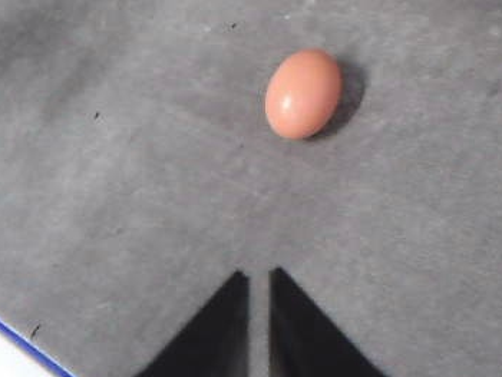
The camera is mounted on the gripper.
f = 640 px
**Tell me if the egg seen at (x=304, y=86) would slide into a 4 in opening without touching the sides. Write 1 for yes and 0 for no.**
1

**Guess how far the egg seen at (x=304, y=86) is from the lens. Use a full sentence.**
Along the camera's viewing axis, the egg seen at (x=304, y=86) is 14.9 in out.

